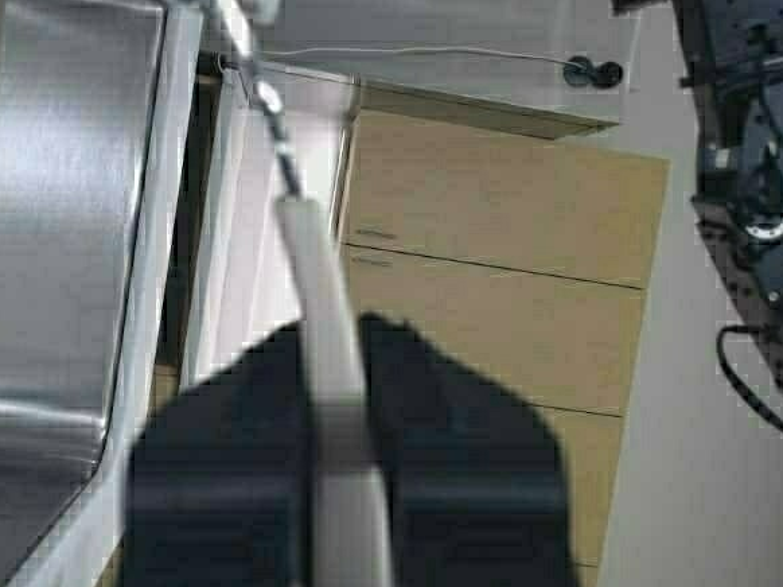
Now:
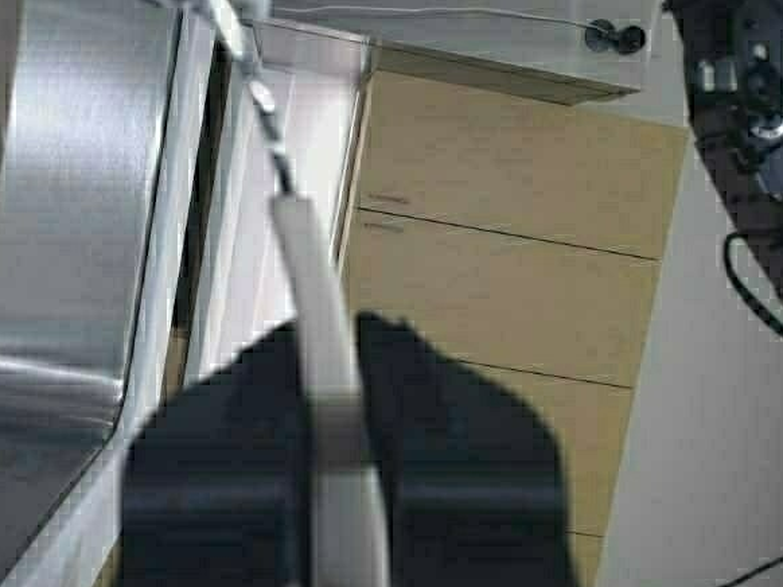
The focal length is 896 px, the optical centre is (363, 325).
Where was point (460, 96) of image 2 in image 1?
[445, 132]
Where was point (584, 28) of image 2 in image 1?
[562, 65]
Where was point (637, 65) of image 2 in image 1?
[615, 98]
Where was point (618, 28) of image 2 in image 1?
[596, 65]
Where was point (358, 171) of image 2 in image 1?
[346, 205]
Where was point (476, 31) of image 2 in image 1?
[458, 69]
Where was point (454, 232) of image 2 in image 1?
[441, 266]
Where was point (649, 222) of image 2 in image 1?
[634, 253]
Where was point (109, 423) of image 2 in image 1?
[91, 461]
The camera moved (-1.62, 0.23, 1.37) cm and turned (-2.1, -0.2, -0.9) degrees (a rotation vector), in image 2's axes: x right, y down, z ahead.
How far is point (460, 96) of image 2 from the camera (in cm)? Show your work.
Same point in image 1: (445, 132)
Lens distortion: small
With the camera's turn undone = (445, 132) rotated by (2.1, 0.2, 0.9) degrees = (452, 99)
Parallax in x = 452 - 460 = -8 px, too small to triangulate
Estimated depth ≈ 225.1 cm
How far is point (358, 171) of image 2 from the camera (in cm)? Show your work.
Same point in image 1: (346, 205)
Lens distortion: small
With the camera's turn undone = (346, 205) rotated by (2.1, 0.2, 0.9) degrees = (351, 171)
Parallax in x = 351 - 358 = -7 px, too small to triangulate
Estimated depth ≈ 225.2 cm
